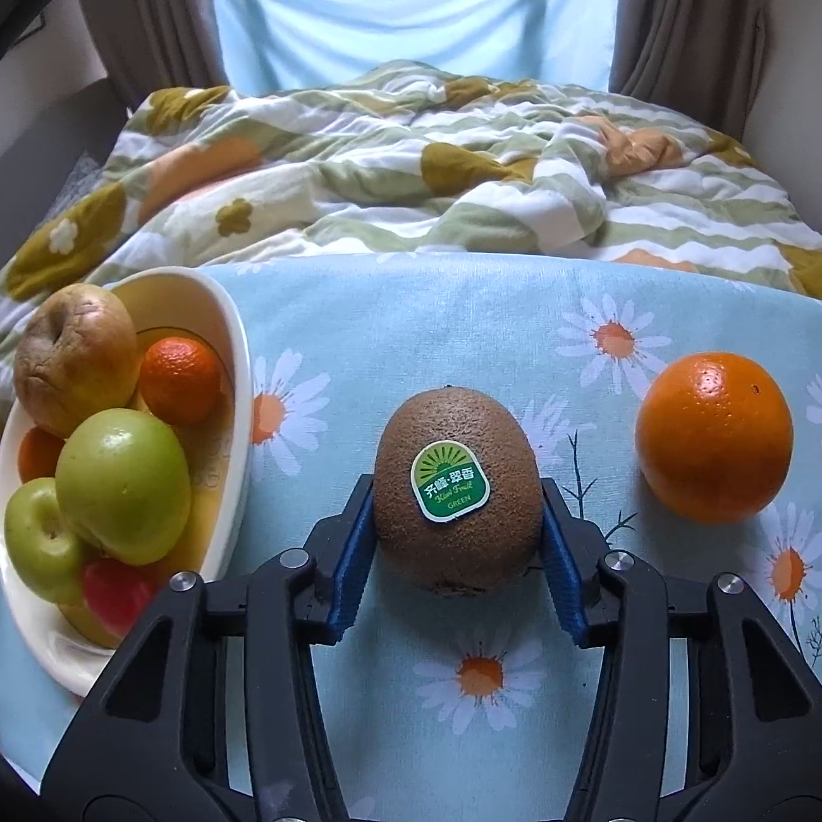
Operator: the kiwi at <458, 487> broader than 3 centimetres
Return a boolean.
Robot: true
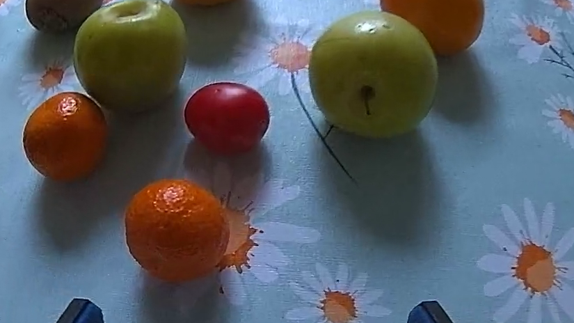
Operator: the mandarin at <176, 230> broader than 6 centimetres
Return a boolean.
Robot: false
